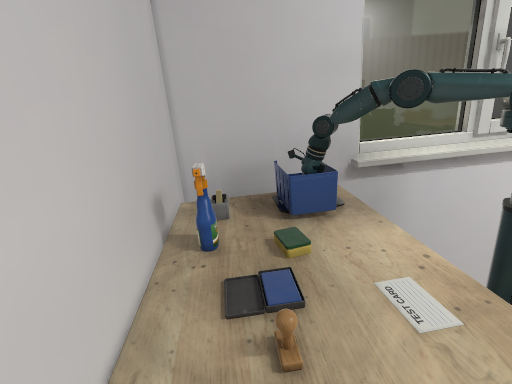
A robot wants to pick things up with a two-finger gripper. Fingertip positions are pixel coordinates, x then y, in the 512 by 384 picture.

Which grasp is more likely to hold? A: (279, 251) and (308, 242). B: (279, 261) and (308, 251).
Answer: A

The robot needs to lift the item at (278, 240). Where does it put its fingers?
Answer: [[279, 252], [314, 250]]

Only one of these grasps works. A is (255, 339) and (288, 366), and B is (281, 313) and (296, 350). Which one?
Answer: B

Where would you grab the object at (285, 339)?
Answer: [[268, 332], [304, 327]]

